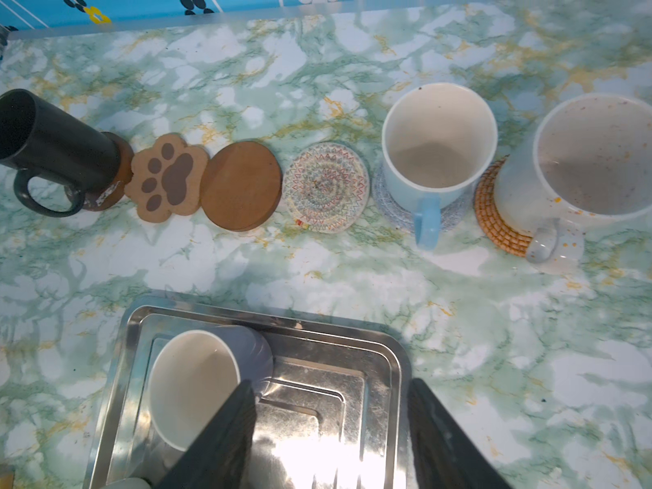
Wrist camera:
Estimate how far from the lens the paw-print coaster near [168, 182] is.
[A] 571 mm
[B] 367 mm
[B]
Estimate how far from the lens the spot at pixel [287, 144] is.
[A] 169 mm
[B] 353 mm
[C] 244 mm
[B]
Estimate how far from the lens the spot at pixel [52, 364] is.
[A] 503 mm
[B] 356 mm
[B]
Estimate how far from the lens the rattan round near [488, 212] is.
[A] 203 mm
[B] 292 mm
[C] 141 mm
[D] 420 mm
[B]
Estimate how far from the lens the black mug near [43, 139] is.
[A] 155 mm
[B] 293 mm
[B]
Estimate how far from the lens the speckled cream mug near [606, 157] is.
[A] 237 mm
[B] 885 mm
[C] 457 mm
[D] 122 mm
[A]
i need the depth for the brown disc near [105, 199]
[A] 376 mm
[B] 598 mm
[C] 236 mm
[A]
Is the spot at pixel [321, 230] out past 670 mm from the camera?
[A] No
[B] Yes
[A]
